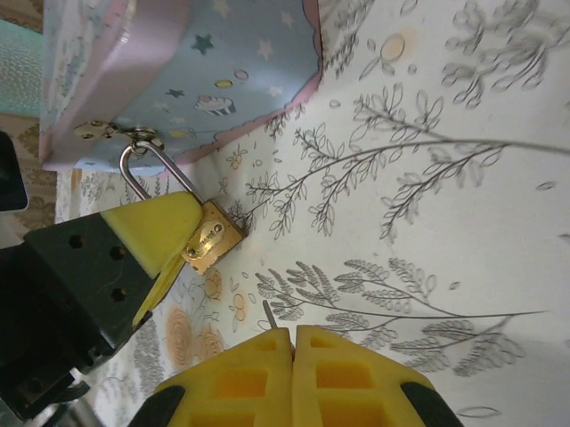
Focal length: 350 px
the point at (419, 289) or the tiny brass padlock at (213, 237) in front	the point at (419, 289)
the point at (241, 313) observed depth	17 cm
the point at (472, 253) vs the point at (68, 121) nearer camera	the point at (472, 253)
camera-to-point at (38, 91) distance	29 cm
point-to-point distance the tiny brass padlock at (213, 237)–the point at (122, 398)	23 cm
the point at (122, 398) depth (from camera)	30 cm
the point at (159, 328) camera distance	25 cm
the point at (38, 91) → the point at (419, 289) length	34 cm
